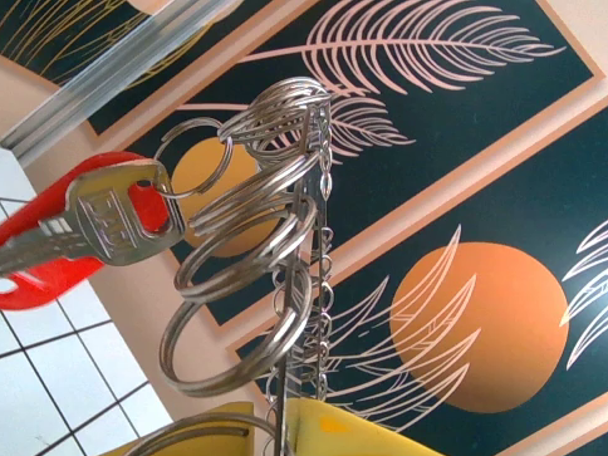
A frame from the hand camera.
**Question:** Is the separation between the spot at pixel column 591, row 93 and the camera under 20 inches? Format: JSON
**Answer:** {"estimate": false}

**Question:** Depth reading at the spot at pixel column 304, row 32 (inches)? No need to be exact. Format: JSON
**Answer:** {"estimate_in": 29}

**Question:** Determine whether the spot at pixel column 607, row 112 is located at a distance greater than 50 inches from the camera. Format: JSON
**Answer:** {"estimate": false}

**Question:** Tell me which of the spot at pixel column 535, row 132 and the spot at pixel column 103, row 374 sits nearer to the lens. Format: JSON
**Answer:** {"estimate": "spot at pixel column 103, row 374"}

